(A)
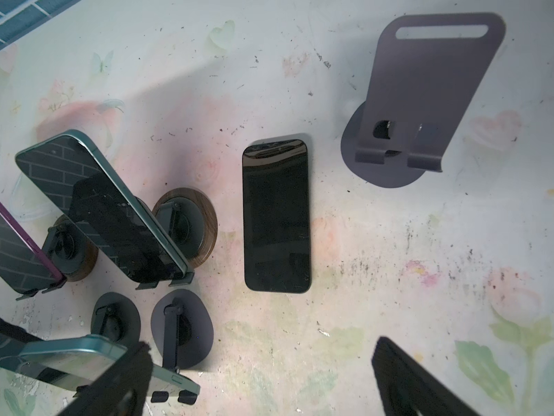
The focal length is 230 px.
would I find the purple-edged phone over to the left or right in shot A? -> Left
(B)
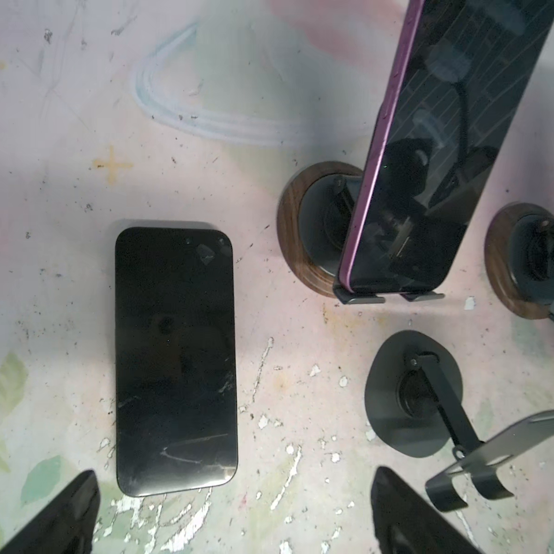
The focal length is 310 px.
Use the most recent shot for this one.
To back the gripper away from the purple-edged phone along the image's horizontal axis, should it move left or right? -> Left
